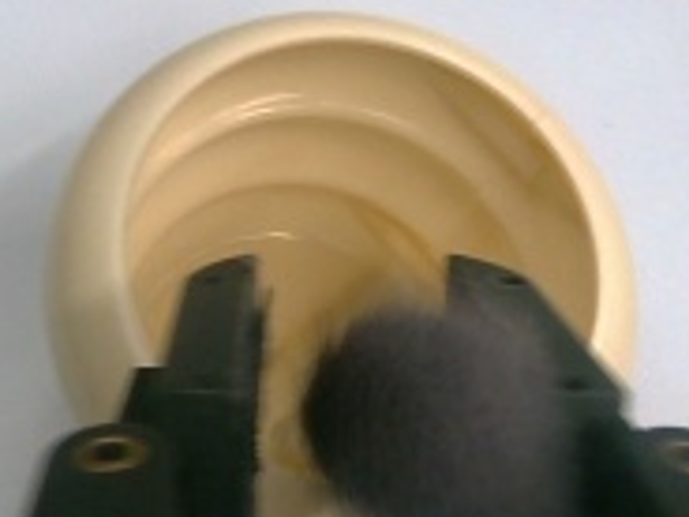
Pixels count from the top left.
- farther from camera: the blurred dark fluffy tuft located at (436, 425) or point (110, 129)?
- Looks like point (110, 129).
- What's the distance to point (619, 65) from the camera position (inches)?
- The camera is 11.3 inches from point (619, 65).
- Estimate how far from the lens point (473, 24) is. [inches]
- 11.0 inches or so.
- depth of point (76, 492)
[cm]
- Close to 6.5 centimeters.
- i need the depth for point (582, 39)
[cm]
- I'd estimate 28.8 centimeters.
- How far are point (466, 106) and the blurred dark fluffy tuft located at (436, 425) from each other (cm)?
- I get 8.6 centimeters.
